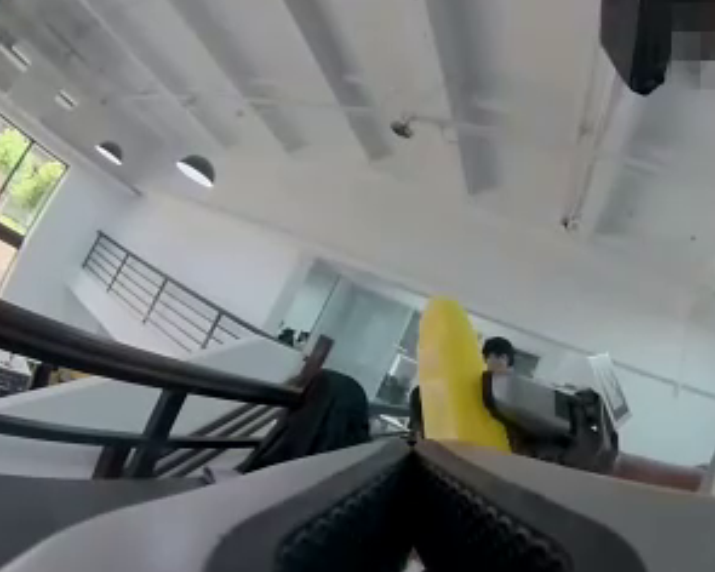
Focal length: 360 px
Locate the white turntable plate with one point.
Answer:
white turntable plate not found
the depth at the spot at pixel (461, 330)?
Answer:
23.9 cm
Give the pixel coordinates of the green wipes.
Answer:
not visible
Estimate depth: the spot at pixel (498, 527).
Answer:
6.9 cm
Locate a corn cob and estimate the distance from the camera (centimeters).
Answer:
(454, 364), 21.9 cm
